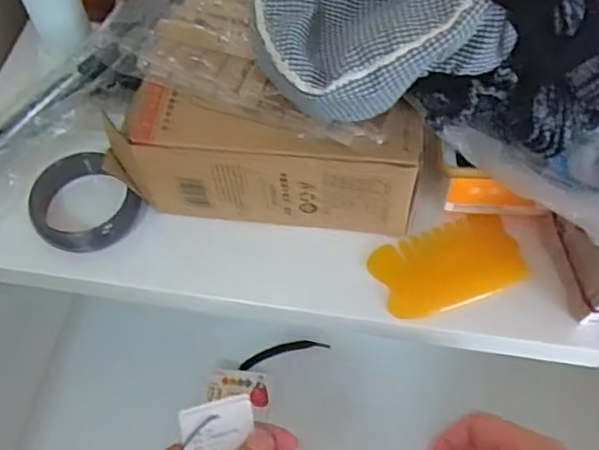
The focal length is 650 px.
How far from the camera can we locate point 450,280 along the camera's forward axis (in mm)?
406

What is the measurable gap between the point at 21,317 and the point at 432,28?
387 millimetres

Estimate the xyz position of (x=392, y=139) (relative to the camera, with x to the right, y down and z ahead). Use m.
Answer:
(0.051, -0.047, 0.355)

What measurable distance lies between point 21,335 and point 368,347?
0.920 ft

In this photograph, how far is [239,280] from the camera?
21.15 inches

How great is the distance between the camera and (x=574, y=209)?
0.336 m

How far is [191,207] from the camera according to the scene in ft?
1.341

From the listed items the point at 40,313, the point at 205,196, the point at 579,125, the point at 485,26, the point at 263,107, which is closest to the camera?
the point at 485,26

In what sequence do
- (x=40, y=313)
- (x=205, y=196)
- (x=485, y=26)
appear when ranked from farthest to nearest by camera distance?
1. (x=40, y=313)
2. (x=205, y=196)
3. (x=485, y=26)

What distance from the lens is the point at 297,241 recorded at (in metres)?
0.543

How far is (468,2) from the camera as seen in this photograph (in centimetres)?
28.7

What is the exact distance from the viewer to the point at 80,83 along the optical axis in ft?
1.367

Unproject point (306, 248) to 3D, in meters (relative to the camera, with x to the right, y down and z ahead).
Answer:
(0.006, 0.020, 0.546)

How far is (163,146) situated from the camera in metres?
0.365

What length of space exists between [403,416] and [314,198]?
25.5cm

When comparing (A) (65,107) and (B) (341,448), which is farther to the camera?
(B) (341,448)

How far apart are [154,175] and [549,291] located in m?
0.249

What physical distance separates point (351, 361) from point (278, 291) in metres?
0.087

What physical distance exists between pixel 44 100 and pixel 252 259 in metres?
0.203

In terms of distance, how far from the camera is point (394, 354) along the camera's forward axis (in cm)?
55.9

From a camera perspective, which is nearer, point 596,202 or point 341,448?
point 596,202

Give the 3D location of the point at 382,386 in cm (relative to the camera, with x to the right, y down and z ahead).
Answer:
(7.1, 13.9, 55.5)
